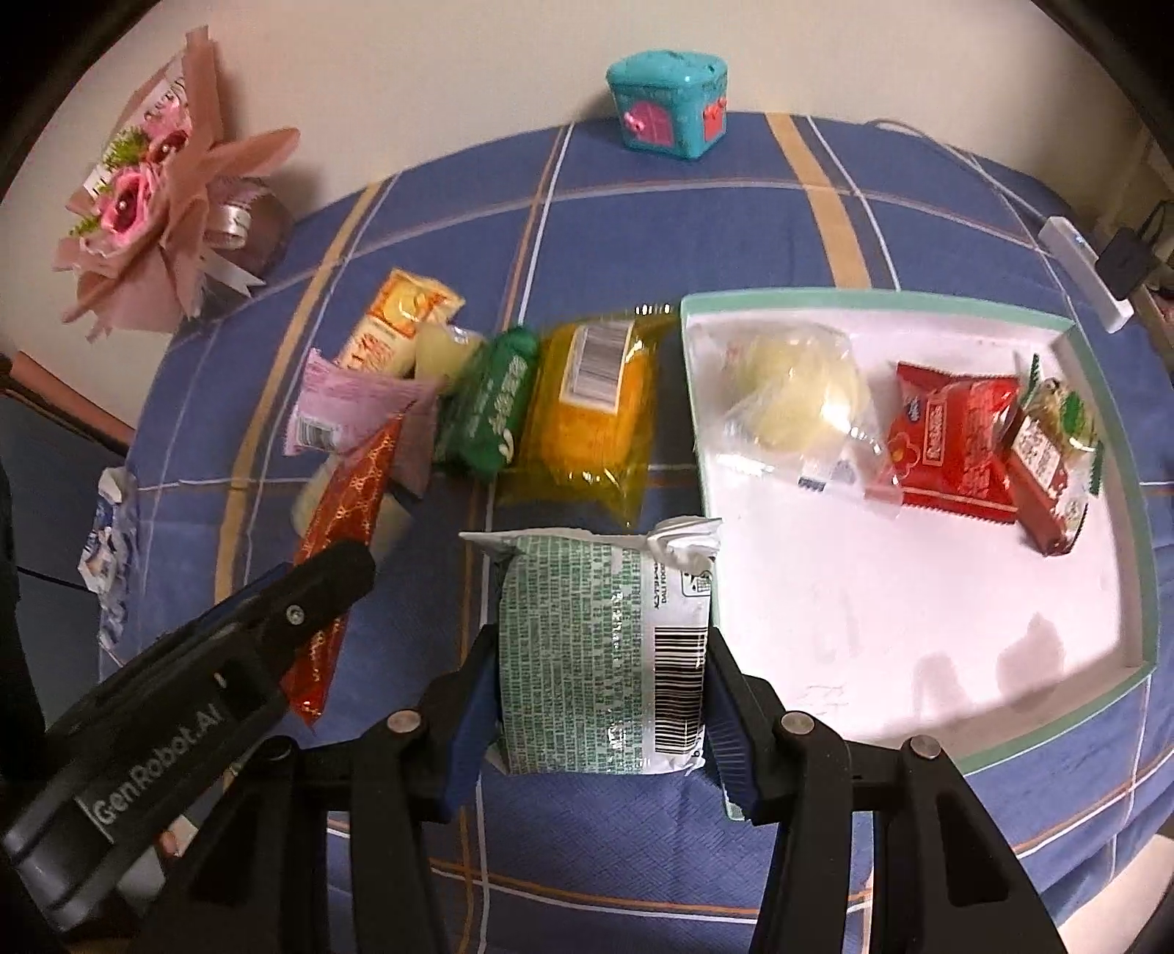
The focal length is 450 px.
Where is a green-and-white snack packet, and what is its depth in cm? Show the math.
Location: (601, 621)
Opposite edges: (499, 657), (706, 642)
Size in the image = sqrt((706 - 499)^2 + (657 - 642)^2) = 208 px
Actual size ≈ 4.9 cm
Distance from the camera = focal length * actual size / size in the image = 450 * 4.9 / 208 = 10.6 cm
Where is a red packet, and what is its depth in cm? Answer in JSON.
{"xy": [943, 435], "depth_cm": 14.8}
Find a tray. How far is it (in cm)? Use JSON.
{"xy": [890, 627], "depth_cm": 16.6}
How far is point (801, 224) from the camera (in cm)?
23.3
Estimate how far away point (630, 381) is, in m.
0.187
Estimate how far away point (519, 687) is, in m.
0.102
